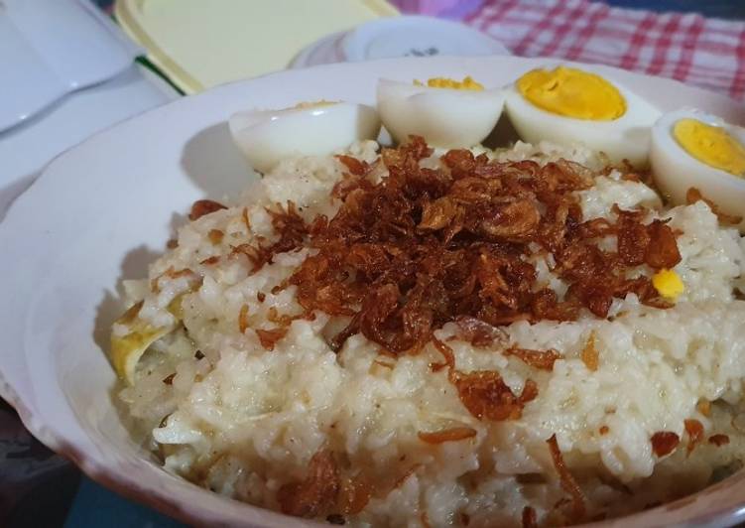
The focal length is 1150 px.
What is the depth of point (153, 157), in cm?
38.2
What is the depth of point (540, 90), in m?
0.394
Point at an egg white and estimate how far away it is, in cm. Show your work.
Location: (589, 131)
Opposite edges: (508, 115), (649, 135)
Size in pixels = sqrt((649 - 508)^2 + (135 - 115)^2) = 142 px
Physical size: about 4.7 cm
Depth = focal length * physical size / size in pixels = 1150 * 4.7 / 142 = 38.1 cm
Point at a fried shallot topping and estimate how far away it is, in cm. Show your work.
Location: (459, 247)
Opposite edges: (237, 251), (674, 243)
Size in pixels = sqrt((674 - 237)^2 + (251 - 243)^2) = 437 px
Physical size: about 12.0 cm
Depth = focal length * physical size / size in pixels = 1150 * 12.0 / 437 = 31.6 cm
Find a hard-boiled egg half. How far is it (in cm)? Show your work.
Location: (302, 131)
Opposite edges: (234, 139), (379, 119)
Size in pixels = sqrt((379 - 234)^2 + (139 - 119)^2) = 146 px
Physical size: about 4.8 cm
Depth = focal length * physical size / size in pixels = 1150 * 4.8 / 146 = 37.8 cm
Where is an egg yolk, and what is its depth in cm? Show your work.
Location: (572, 93)
Opposite edges: (517, 81), (625, 105)
Size in pixels = sqrt((625 - 517)^2 + (105 - 81)^2) = 111 px
Physical size: about 3.8 cm
Depth = focal length * physical size / size in pixels = 1150 * 3.8 / 111 = 39.4 cm
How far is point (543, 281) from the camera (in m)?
0.316
